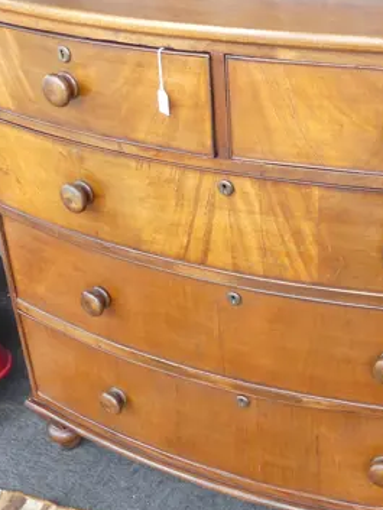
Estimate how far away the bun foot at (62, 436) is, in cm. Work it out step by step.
Endpoints: (47, 428), (80, 443)
Real size: about 7.7 cm
Apparent size = sqrt((80 - 47)^2 + (443 - 428)^2) = 36 px
Focal length: about 920 px
Depth = focal length * real size / apparent size = 920 * 7.7 / 36 = 196.8 cm
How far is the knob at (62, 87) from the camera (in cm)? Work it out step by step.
Endpoints: (42, 89), (78, 89)
Real size: about 5.6 cm
Apparent size = 78 - 42 = 36 px
Depth = focal length * real size / apparent size = 920 * 5.6 / 36 = 143.1 cm
